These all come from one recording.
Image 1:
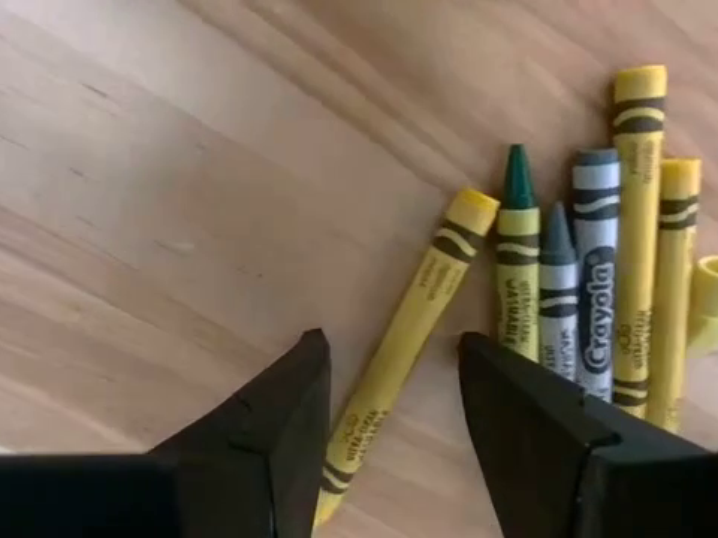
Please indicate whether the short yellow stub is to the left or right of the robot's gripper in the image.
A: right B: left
A: right
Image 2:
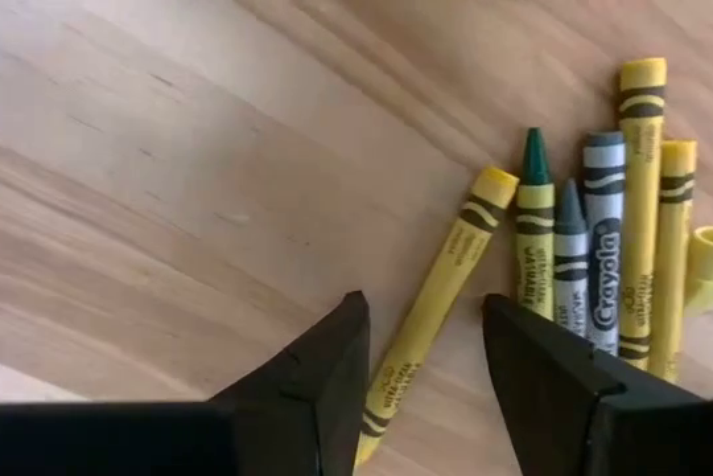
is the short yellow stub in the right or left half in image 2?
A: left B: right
B: right
